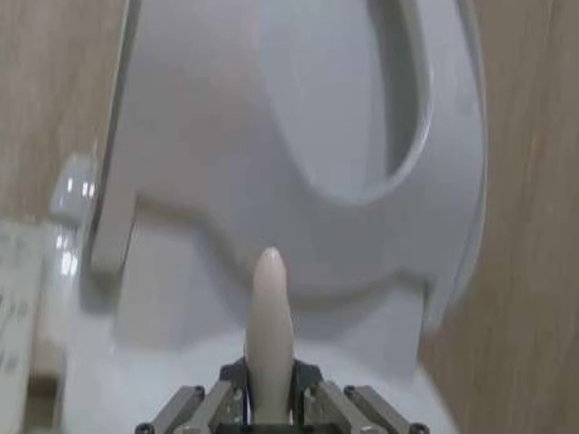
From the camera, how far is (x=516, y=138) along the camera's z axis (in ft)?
2.445

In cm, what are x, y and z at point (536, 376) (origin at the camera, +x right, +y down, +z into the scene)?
(36.8, 18.0, 63.3)

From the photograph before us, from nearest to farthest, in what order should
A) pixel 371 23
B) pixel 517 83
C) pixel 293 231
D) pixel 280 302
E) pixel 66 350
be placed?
1. pixel 280 302
2. pixel 66 350
3. pixel 293 231
4. pixel 371 23
5. pixel 517 83

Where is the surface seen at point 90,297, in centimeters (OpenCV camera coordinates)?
(-15.8, 4.8, 30.9)

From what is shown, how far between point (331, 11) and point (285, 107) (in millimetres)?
114

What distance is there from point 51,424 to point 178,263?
0.136 meters

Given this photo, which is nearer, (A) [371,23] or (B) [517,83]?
(A) [371,23]

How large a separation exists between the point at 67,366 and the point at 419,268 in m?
0.334

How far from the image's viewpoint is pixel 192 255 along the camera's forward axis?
1.056 ft

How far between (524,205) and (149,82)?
0.647 meters

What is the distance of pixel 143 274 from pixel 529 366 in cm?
60.3

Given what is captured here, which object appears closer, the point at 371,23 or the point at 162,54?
the point at 162,54

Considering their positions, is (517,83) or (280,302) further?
(517,83)

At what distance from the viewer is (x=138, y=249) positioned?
0.300 metres

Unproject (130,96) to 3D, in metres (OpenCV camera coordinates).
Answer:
(-0.109, -0.061, 0.276)

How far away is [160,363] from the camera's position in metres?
0.304

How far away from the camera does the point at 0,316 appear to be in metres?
0.200

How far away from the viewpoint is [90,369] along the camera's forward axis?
276 mm

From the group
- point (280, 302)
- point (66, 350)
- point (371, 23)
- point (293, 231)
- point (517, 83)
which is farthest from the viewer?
point (517, 83)

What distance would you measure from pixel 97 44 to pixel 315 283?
437mm

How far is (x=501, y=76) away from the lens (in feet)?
2.607

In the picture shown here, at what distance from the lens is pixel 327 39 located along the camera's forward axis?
45.9cm

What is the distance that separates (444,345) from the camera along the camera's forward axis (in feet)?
2.520
